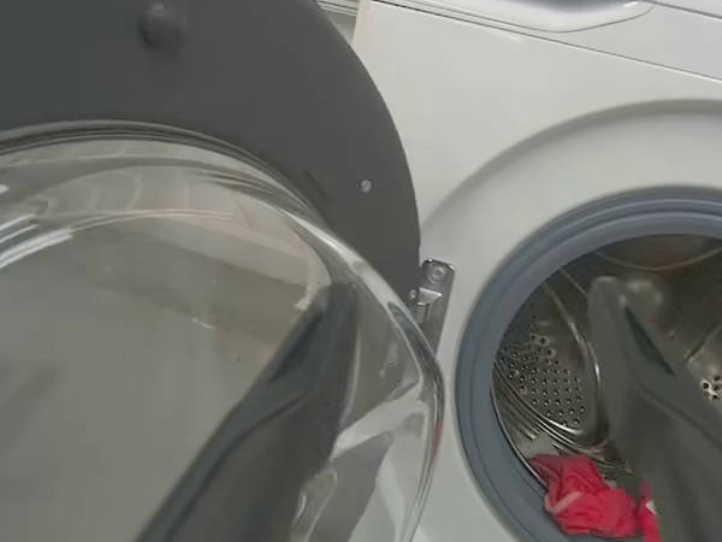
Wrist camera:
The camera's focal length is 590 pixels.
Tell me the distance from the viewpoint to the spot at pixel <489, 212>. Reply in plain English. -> Measured from the camera, the spot at pixel <489, 212> is 0.446 meters away.
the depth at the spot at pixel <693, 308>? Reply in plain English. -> The camera sees the spot at pixel <693, 308> at a depth of 0.706 meters.
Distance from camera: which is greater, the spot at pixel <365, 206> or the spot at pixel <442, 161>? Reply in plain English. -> In terms of distance to the camera, between the spot at pixel <365, 206> and the spot at pixel <442, 161> the larger belongs to the spot at pixel <442, 161>.
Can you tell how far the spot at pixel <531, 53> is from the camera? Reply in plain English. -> Looking through the camera, the spot at pixel <531, 53> is about 0.398 meters away.
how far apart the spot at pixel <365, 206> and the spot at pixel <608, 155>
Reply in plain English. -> distance from the spot at pixel <365, 206> to the spot at pixel <608, 155> is roughly 0.195 meters
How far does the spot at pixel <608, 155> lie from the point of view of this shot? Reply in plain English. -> Seen from the camera, the spot at pixel <608, 155> lies at a depth of 0.402 meters.
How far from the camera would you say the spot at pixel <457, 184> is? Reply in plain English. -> The estimated depth of the spot at pixel <457, 184> from the camera is 0.435 meters.
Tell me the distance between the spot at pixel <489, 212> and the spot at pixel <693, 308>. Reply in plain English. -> Measured in 3D, the distance from the spot at pixel <489, 212> to the spot at pixel <693, 308> is 0.436 meters.
